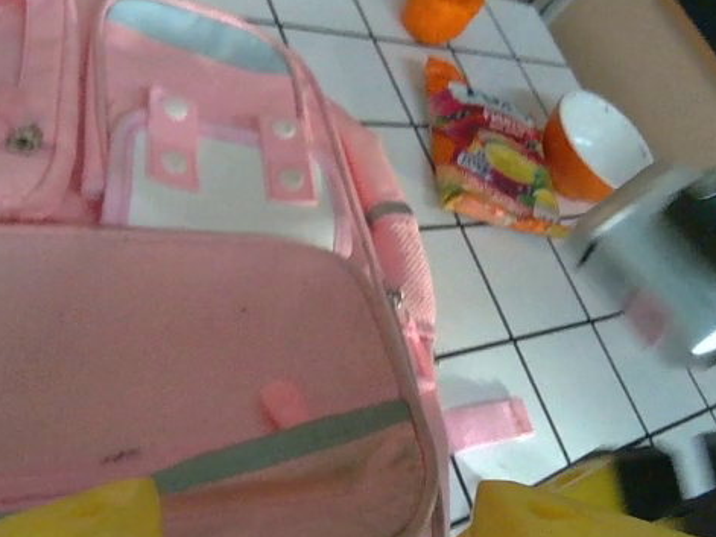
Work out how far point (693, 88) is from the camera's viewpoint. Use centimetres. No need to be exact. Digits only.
69
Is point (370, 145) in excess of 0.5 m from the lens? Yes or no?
No
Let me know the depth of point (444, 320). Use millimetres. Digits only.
437
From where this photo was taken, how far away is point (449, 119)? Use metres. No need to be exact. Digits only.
0.51
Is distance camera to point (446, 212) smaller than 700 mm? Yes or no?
Yes
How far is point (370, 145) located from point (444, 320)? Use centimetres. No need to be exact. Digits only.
15
